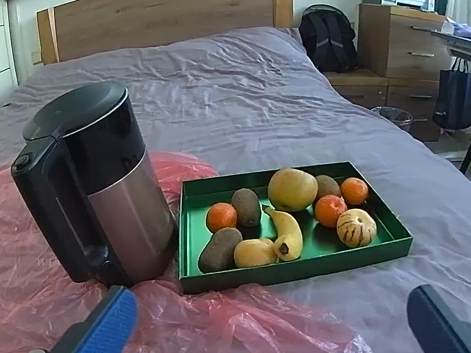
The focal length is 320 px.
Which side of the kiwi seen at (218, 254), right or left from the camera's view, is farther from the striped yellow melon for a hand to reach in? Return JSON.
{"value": "left"}

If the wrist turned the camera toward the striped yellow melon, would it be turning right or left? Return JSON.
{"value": "right"}

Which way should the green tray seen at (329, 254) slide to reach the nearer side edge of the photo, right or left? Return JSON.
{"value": "right"}

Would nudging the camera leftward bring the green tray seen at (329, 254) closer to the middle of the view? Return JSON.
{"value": "no"}

